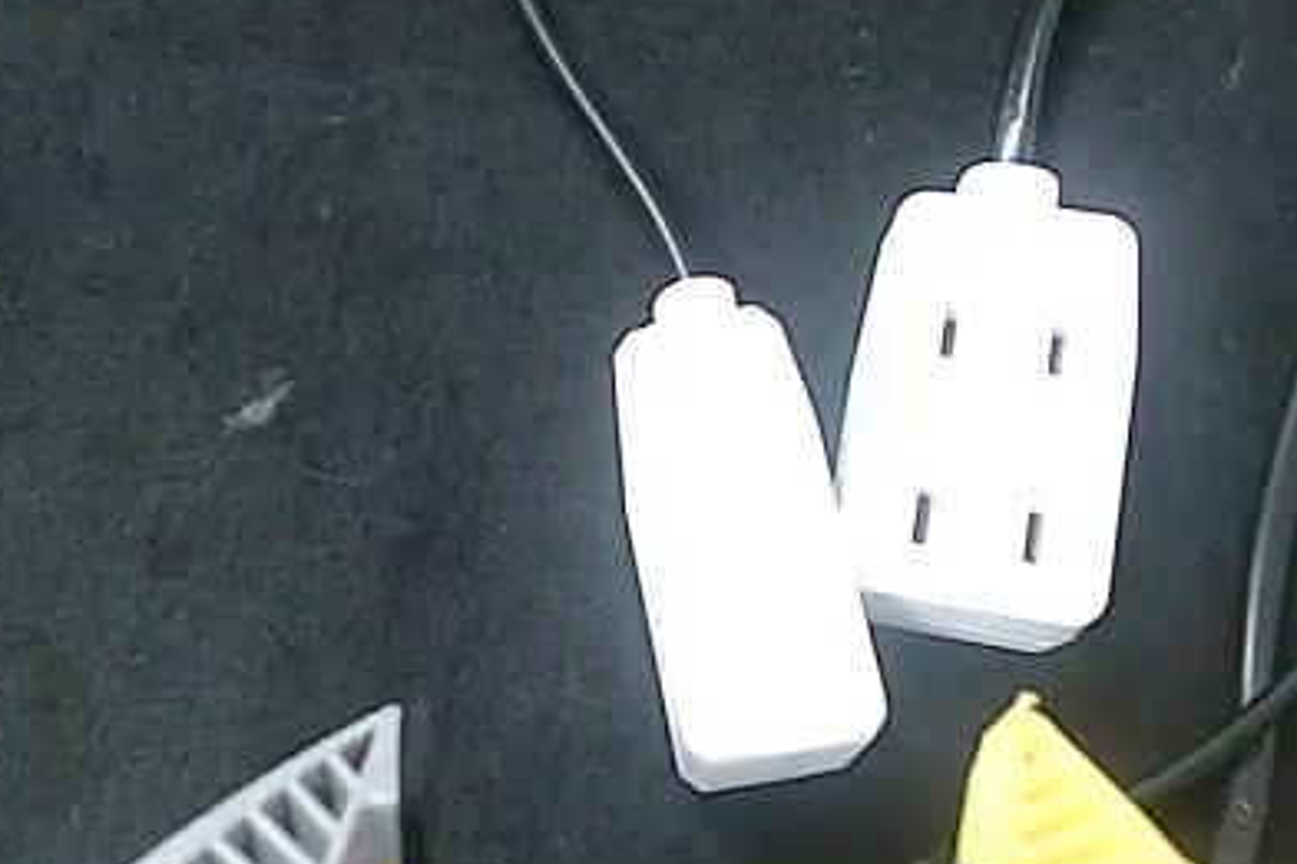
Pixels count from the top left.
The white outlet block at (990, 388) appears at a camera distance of 16 cm.
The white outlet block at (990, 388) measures 3 cm across.
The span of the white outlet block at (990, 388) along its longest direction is 6 cm.
